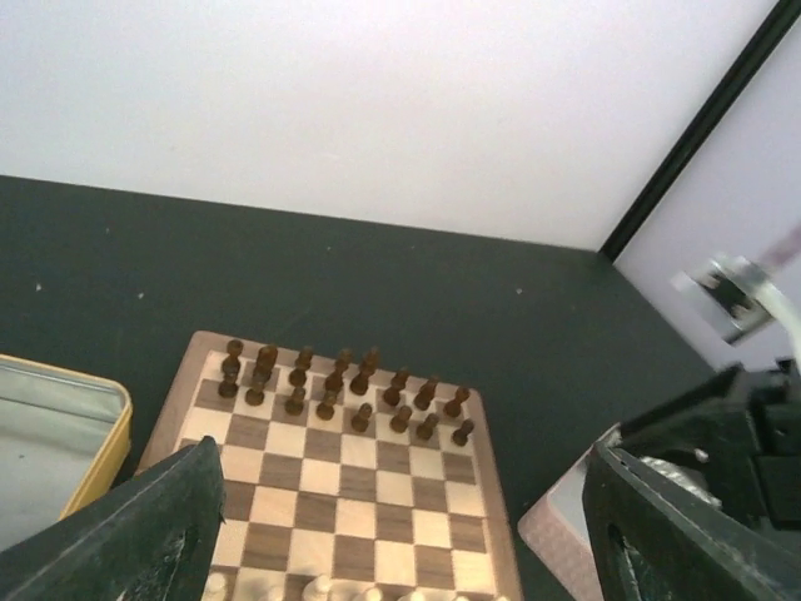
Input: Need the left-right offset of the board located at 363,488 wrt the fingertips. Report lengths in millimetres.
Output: 34 millimetres to the left.
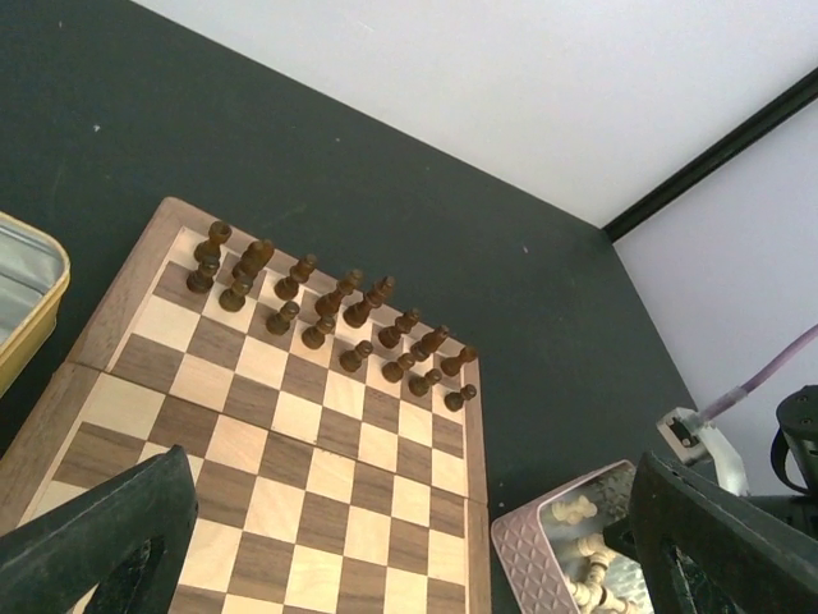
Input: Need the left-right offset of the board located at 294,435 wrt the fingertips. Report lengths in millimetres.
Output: 74 millimetres to the left.
